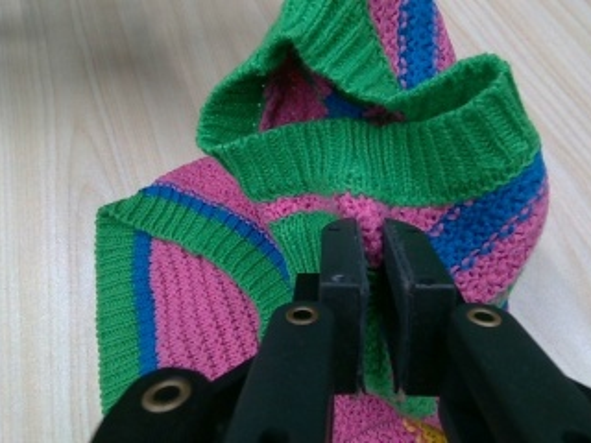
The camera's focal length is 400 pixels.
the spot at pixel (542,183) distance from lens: 8.9 centimetres
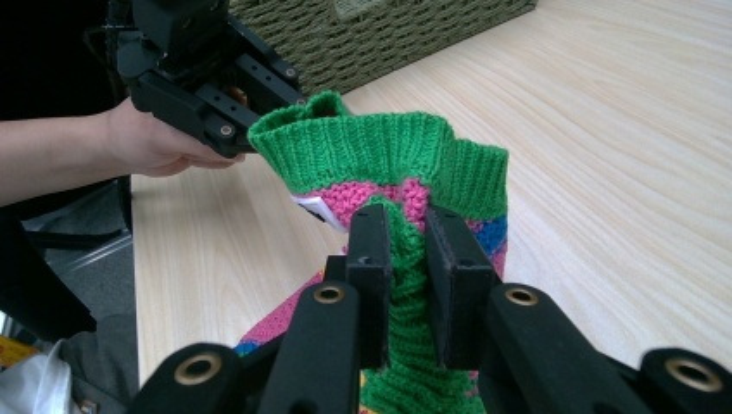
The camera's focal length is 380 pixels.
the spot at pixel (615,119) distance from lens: 29.1 centimetres
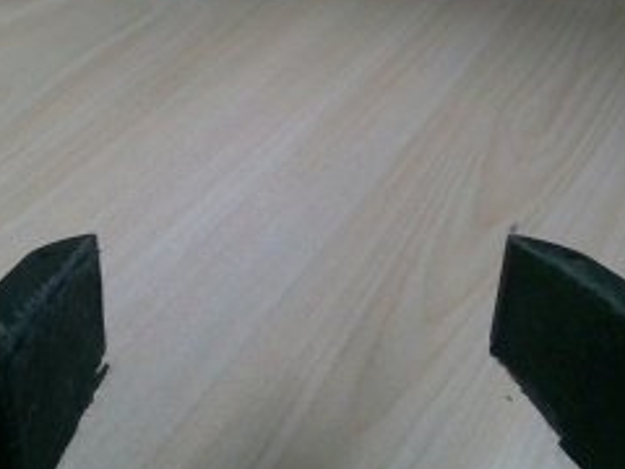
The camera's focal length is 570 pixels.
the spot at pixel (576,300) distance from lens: 8.3 centimetres
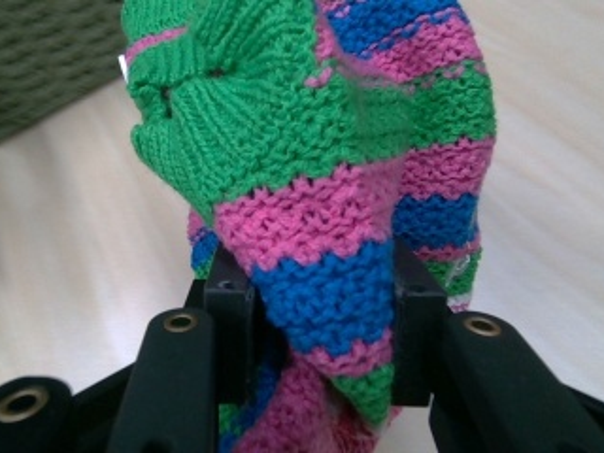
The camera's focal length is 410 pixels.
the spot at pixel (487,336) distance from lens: 6.8 centimetres
